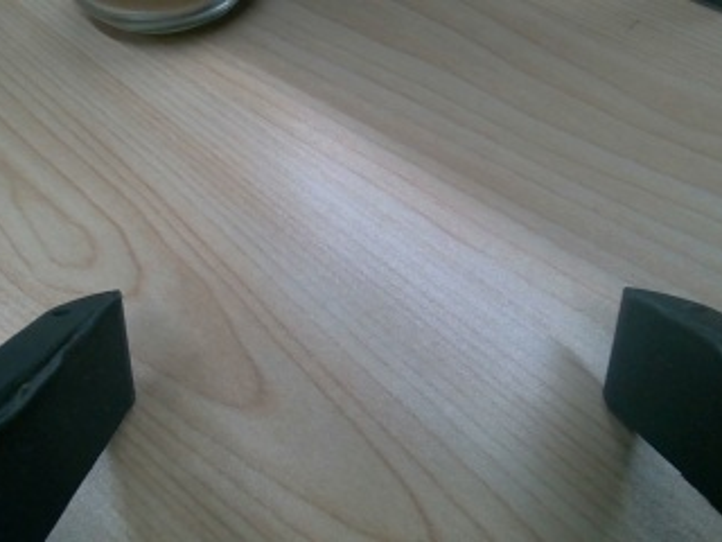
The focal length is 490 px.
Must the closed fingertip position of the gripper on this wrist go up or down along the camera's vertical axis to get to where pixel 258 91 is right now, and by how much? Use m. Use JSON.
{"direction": "up", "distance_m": 0.037}

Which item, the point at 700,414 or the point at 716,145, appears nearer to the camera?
the point at 700,414

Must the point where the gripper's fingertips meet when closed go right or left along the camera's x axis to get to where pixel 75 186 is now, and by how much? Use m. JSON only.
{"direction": "left", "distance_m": 0.042}

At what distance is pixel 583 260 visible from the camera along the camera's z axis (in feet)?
0.227

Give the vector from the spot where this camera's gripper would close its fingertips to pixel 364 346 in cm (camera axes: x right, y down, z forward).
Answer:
(0.1, 0.3, -5.1)

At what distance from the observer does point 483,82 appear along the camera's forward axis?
3.32 inches

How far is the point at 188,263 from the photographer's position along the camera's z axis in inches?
2.58

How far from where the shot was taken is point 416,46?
0.088 metres

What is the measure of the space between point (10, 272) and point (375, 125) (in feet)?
0.189

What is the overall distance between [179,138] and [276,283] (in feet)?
0.100

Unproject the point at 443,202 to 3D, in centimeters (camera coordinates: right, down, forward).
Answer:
(1.2, -1.0, 7.2)

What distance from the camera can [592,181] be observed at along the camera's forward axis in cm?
7.6

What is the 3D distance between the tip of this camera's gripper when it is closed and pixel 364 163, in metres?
0.044

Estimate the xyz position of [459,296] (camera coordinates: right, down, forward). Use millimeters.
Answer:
(13, 3, 66)

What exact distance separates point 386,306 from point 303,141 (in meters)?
0.030

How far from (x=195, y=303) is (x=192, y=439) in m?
0.017

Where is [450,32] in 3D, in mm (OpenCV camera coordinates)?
(16, -43, 90)

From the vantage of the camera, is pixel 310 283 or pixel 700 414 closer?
pixel 700 414

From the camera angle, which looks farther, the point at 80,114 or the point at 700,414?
the point at 80,114

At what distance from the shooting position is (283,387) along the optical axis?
5.9 centimetres

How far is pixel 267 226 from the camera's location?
0.226ft

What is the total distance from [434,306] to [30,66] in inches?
3.17

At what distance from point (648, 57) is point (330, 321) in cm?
7.4

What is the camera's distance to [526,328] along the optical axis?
64mm

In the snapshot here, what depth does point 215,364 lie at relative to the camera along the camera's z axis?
5.9 centimetres
